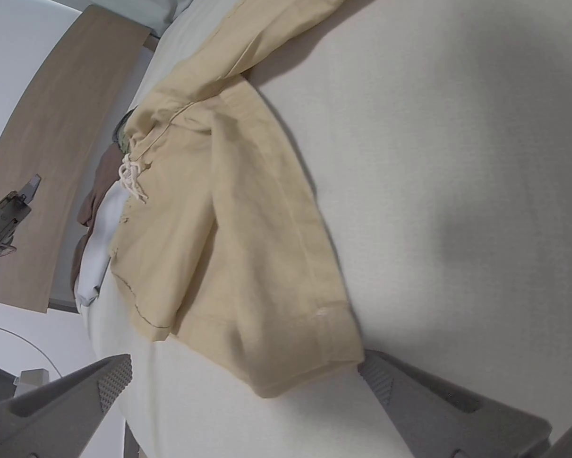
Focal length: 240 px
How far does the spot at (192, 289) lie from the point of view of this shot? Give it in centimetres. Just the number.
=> 15.6
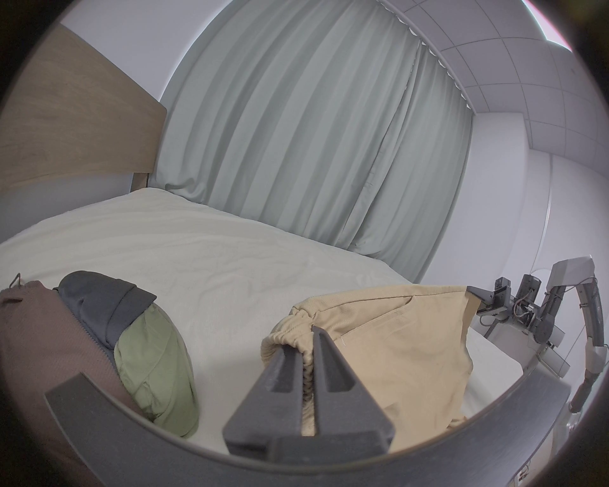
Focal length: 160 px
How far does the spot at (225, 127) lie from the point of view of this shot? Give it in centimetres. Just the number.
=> 76.7
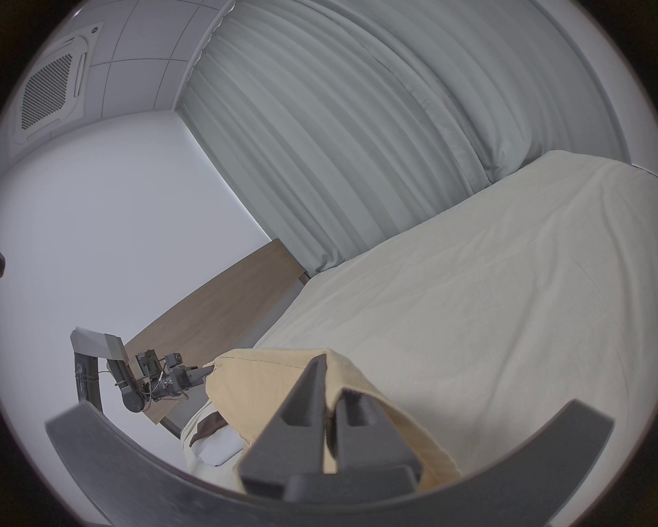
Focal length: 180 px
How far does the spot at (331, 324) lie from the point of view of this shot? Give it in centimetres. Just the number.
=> 65.0
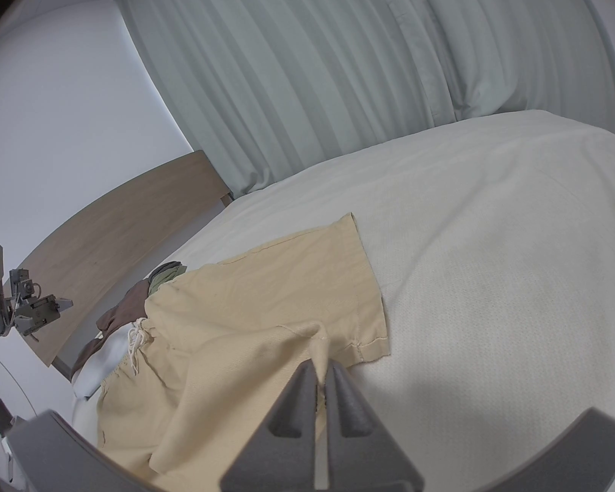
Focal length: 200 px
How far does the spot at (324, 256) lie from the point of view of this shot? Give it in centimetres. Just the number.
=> 22.8
